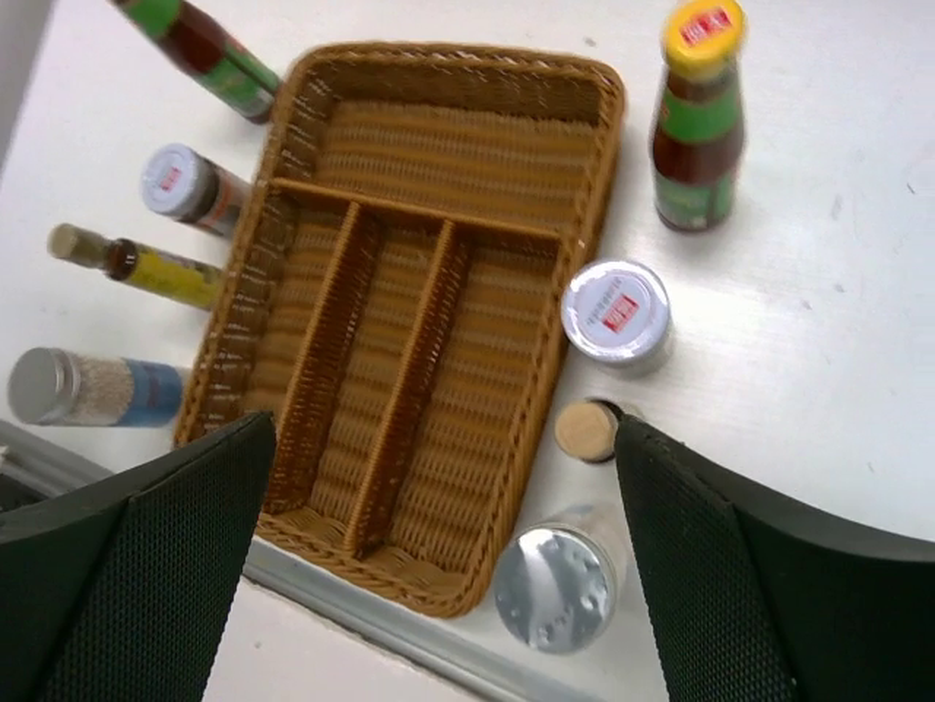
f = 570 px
Q1. You're trying to reach the jar located at 186,189. Move left or right?
A1. left

Q2. Is the tray located at 420,223 less than 77 cm away from the gripper tips or not? Write 1 for yes and 0 for no.
A2. 1

Q3. How much reach is still needed along the approach axis to get level with the sauce bottle located at 699,117? In centimeters, please.
A3. 18.8

Q4. How far forward must the end effector still travel before its fingertips draw level with the lid located at 615,300? In centimeters, please.
A4. 15.5

Q5. Does the TCP fall short of the jar located at 186,189 after 10 cm along its heading? Write 1 for yes and 0 for no.
A5. 1

